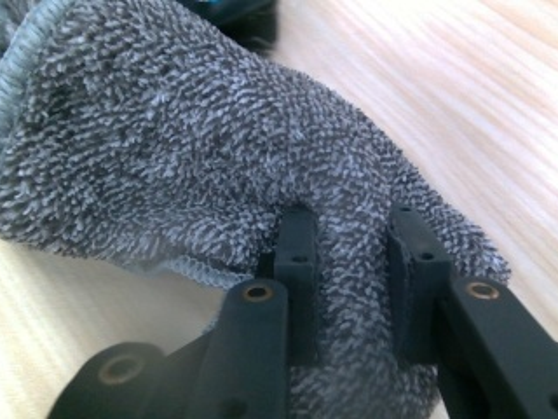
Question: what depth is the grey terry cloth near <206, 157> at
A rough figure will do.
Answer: 9cm

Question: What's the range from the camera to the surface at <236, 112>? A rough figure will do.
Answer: 9cm

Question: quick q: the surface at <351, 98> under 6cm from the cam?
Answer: no

